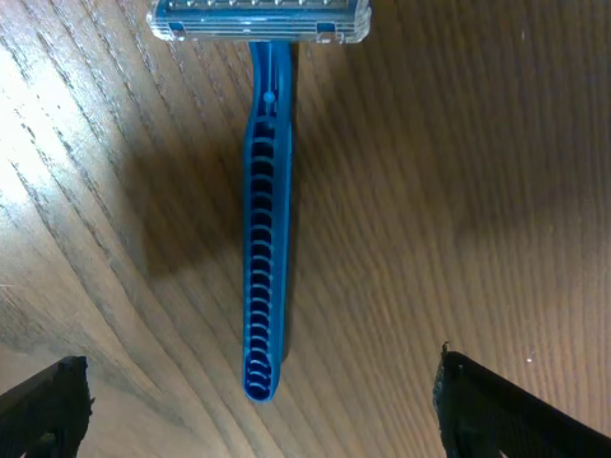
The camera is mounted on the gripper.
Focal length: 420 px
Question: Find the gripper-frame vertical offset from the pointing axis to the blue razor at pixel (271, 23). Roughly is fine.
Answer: 7 centimetres up

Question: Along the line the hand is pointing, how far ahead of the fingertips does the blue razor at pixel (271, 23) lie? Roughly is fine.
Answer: about 2 centimetres

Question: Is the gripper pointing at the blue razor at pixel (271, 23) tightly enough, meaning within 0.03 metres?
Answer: no

